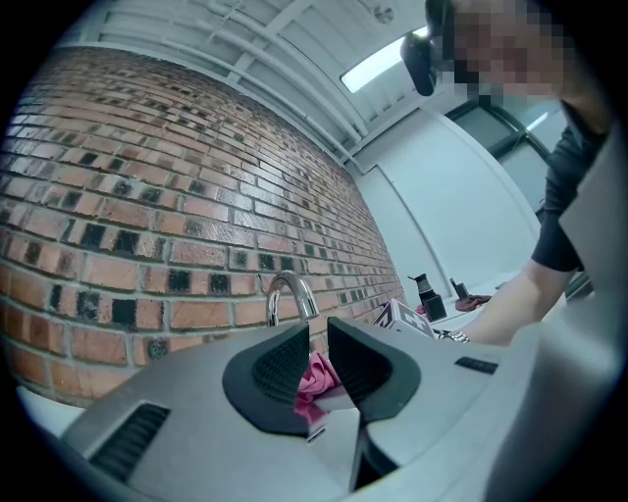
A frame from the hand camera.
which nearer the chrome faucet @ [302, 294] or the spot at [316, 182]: chrome faucet @ [302, 294]
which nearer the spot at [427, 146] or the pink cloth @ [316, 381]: pink cloth @ [316, 381]
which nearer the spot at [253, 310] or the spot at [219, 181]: spot at [253, 310]
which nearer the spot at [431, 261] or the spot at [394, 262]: spot at [431, 261]
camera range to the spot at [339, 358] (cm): 9
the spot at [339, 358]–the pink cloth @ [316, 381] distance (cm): 13
